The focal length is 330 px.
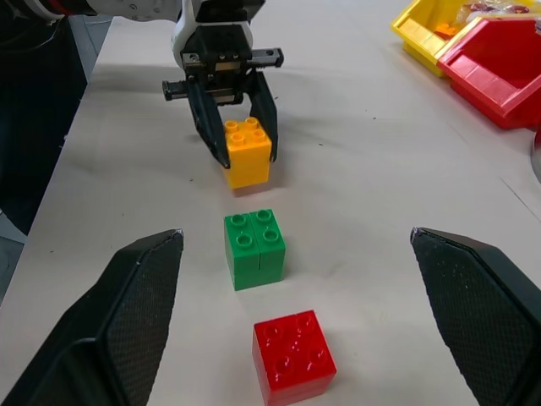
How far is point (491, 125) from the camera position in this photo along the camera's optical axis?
1.174ft

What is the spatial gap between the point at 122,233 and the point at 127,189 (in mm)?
42

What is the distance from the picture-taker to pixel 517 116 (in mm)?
348

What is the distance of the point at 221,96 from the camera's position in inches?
10.71

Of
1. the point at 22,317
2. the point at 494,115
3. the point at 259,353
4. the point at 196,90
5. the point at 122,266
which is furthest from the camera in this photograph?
the point at 494,115

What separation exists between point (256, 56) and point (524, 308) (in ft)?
0.785

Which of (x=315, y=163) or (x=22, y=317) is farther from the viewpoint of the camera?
(x=315, y=163)

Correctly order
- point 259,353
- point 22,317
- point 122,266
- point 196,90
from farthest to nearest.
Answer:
point 196,90 → point 22,317 → point 259,353 → point 122,266

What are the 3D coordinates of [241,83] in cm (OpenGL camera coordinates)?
(-2.0, 9.6, -26.8)

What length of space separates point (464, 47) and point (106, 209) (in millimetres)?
438

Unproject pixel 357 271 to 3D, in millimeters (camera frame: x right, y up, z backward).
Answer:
(61, -45, -218)

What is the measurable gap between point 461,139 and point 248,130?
0.766 ft

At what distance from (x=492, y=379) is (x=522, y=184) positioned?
298 mm

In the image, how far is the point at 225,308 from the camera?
7.61 inches

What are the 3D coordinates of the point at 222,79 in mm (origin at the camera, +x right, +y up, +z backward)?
(-33, 96, -256)

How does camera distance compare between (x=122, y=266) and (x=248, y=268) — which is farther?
(x=248, y=268)

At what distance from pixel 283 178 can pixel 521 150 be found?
253 mm

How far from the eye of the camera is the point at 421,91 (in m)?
0.398

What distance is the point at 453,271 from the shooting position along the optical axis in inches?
3.17

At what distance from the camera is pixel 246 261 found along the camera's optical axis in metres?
0.185

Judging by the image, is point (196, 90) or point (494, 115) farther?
point (494, 115)

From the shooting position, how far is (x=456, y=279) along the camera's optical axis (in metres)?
0.079

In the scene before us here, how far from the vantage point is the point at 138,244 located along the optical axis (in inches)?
3.25
